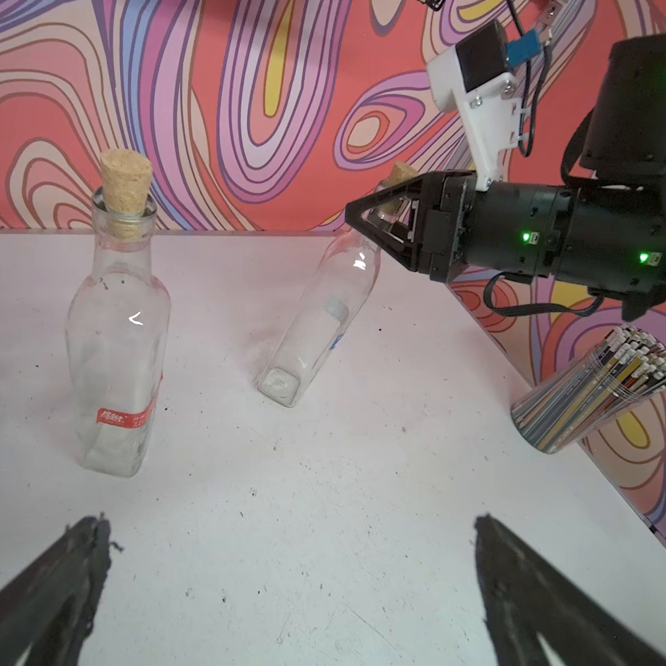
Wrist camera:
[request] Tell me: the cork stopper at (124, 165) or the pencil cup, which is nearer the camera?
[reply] cork stopper
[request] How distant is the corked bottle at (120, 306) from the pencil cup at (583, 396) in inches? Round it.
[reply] 23
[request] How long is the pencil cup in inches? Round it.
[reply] 6
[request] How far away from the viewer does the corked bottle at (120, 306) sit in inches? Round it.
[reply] 8
